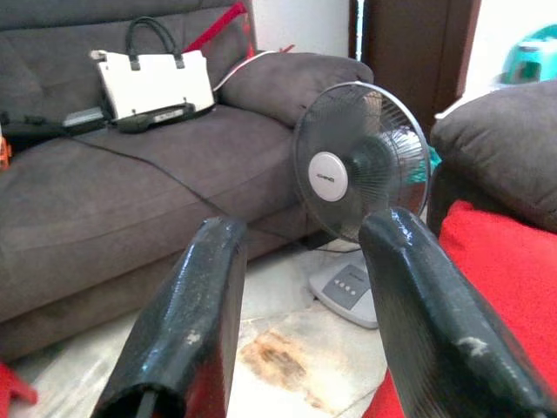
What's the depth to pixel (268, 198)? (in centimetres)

87.7 cm

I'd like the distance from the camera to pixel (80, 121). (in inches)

33.6 in

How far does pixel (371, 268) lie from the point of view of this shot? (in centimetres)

9.6 cm

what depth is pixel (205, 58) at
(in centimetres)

113.7 cm

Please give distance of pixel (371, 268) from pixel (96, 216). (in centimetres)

71.7 cm

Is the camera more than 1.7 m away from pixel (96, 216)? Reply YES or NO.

NO

